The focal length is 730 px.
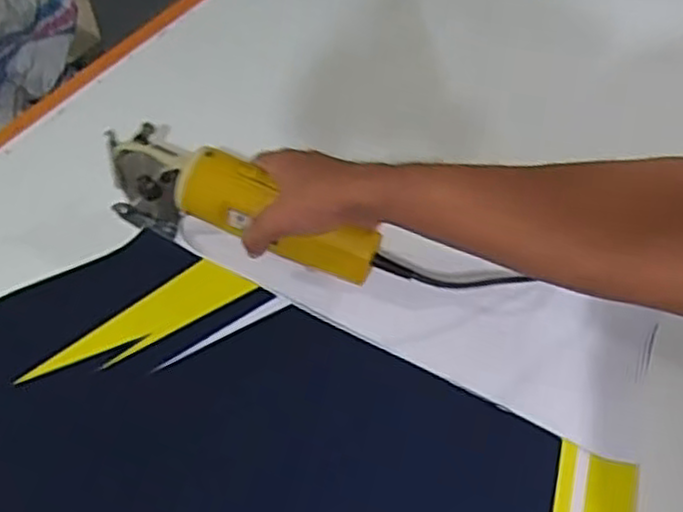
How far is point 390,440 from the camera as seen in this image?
575 mm

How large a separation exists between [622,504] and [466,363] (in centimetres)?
15.3

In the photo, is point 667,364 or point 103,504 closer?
point 103,504

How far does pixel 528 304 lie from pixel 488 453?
0.130 meters

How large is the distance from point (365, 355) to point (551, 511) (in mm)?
182

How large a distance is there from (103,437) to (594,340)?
1.303ft

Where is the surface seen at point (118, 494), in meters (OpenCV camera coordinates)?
(-0.162, 0.173, 0.528)

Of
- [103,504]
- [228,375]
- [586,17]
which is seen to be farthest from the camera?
[586,17]

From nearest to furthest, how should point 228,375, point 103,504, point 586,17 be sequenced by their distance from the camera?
point 103,504 < point 228,375 < point 586,17

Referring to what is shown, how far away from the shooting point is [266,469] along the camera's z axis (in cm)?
56.0

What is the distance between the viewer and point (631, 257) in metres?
0.397

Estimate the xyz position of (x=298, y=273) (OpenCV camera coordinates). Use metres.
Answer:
(-0.037, 0.015, 0.624)

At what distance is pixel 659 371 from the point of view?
1.931 ft

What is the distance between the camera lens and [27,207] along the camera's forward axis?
2.195ft

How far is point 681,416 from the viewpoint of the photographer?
0.567m

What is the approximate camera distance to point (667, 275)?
1.272 feet

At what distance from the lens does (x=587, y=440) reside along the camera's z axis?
55.6 centimetres

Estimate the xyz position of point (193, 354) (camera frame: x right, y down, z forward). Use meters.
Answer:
(-0.121, 0.080, 0.593)

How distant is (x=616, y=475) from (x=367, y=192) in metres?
0.283

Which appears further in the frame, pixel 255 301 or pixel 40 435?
pixel 255 301

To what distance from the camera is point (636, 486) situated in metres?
0.538

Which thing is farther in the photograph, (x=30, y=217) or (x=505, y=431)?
(x=30, y=217)

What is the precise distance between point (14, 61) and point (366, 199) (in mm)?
1271
